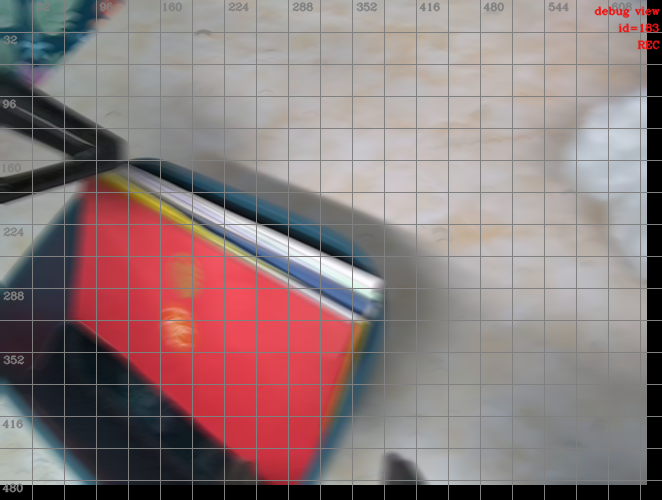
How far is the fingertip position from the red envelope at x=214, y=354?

roughly 134mm

